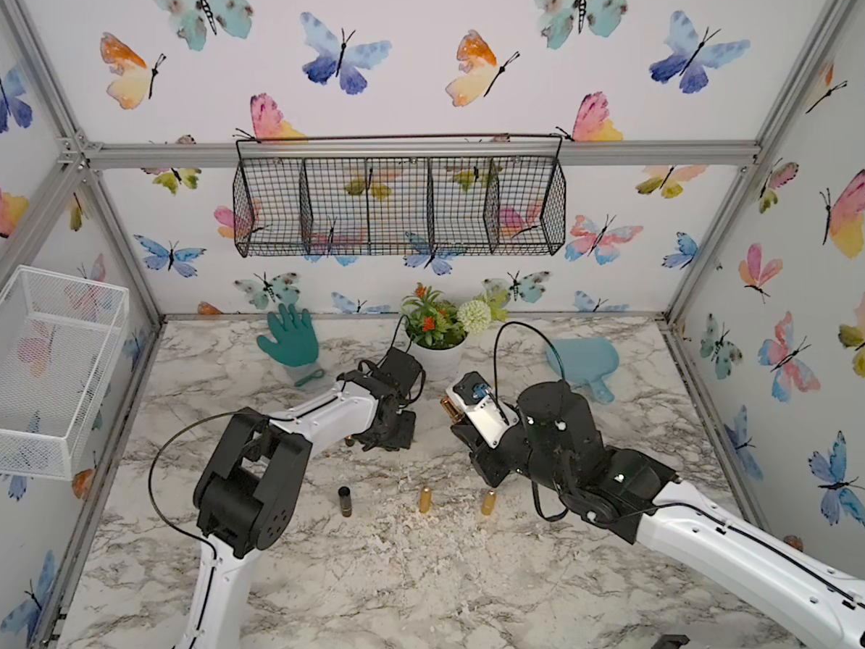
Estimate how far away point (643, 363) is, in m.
1.152
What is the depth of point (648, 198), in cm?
104.6
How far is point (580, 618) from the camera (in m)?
0.831
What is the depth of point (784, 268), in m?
0.939
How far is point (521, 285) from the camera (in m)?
1.212
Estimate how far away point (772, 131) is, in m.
0.912
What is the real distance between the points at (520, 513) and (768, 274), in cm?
61.3
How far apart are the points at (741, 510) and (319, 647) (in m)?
0.757
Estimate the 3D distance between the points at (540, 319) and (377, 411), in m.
0.628
